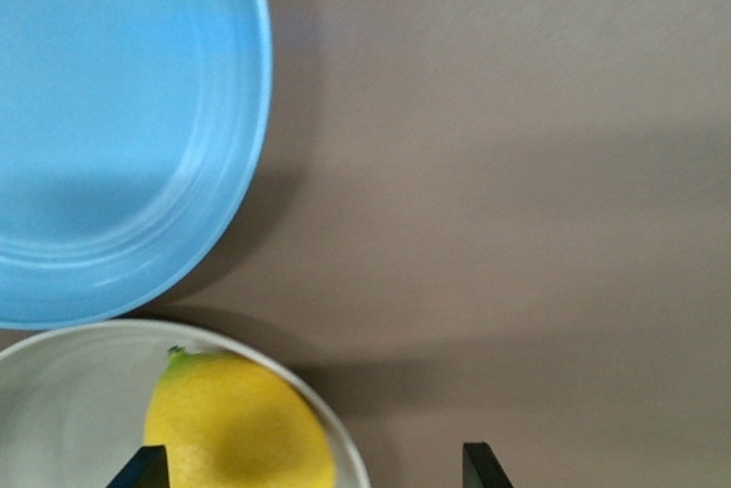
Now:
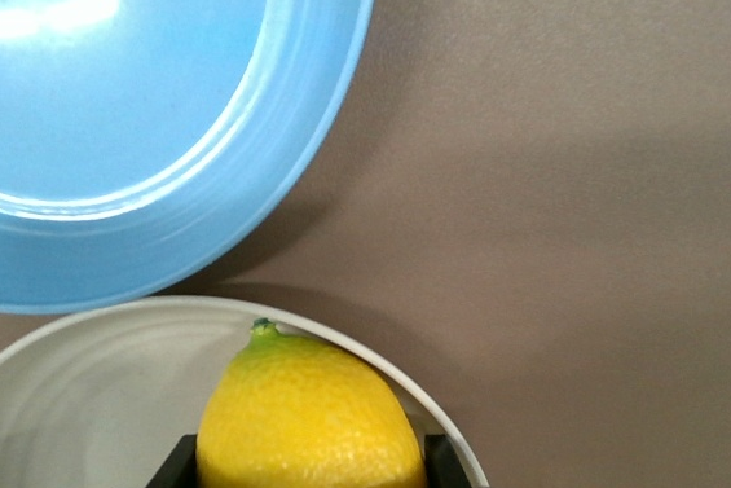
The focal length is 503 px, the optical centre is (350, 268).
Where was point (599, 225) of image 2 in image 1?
[444, 279]
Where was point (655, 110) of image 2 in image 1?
[482, 200]
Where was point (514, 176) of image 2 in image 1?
[380, 241]
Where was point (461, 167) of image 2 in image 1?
[340, 233]
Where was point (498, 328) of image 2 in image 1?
[371, 349]
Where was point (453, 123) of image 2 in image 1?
[334, 201]
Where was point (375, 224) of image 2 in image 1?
[278, 270]
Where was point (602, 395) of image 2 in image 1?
[449, 401]
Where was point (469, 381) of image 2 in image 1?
[349, 387]
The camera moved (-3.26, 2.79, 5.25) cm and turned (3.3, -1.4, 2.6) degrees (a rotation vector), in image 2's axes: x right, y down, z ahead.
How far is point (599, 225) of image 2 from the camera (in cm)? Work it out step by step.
Same point in image 1: (444, 279)
Lens distortion: small
Without the rotation = (444, 279) rotated by (-3.3, 1.4, -2.6) degrees = (458, 304)
Parallax in x = 458 - 599 = -141 px
Pixels from centre = 458 - 350 = 108 px
Depth = (focal length · move right - pixels from centre · move ahead) / parallax = (503 · (-3.26) - 108 · 5.25) / (-141) = (-1639.78 - 567) / (-141) = -2206.78 / (-141) = 15.7 cm
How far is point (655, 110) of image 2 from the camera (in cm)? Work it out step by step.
Same point in image 1: (482, 200)
Lens distortion: small
Without the rotation = (482, 200) rotated by (-3.3, 1.4, -2.6) degrees = (492, 223)
Parallax in x = 492 - 655 = -163 px
Pixels from centre = 492 - 350 = 142 px
Depth = (focal length · move right - pixels from centre · move ahead) / parallax = (503 · (-3.26) - 142 · 5.25) / (-163) = (-1639.78 - 745.5) / (-163) = -2385.28 / (-163) = 14.6 cm
